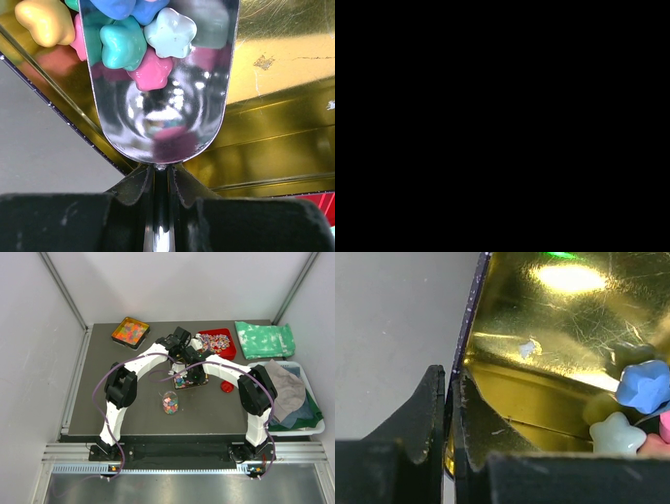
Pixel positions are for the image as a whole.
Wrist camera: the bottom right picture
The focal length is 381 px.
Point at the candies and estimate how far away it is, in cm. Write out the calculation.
Pixel: (645, 385)
Opposite edges: (637, 364), (651, 414)
Apparent span = √((651 - 637)² + (414 - 364)²) = 52 px
Actual span ≈ 2.6 cm
Distance = focal length × actual span / apparent span = 381 × 2.6 / 52 = 19.1 cm
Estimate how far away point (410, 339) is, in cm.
26.3
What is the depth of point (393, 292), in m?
0.255
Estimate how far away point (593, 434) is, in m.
0.211
